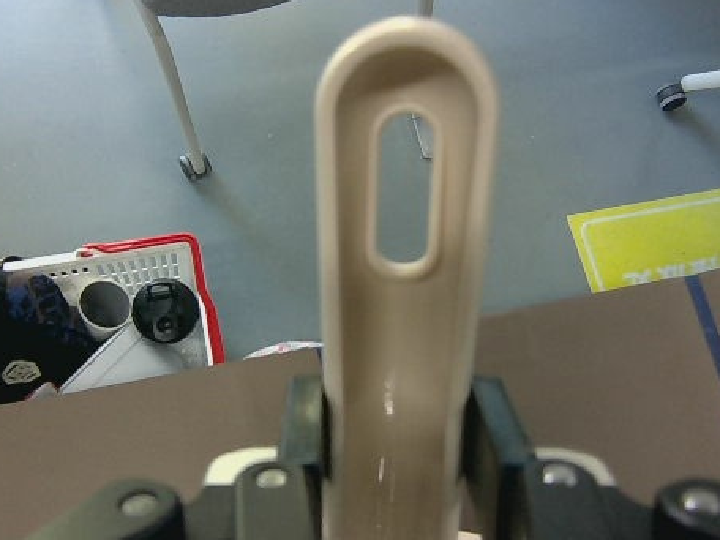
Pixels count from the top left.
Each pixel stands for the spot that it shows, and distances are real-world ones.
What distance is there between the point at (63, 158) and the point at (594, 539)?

1.27 m.

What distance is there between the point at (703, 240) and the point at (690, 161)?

0.16 m.

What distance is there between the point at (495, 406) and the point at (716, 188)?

1.40 m.

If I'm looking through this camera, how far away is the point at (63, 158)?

1.23 m.

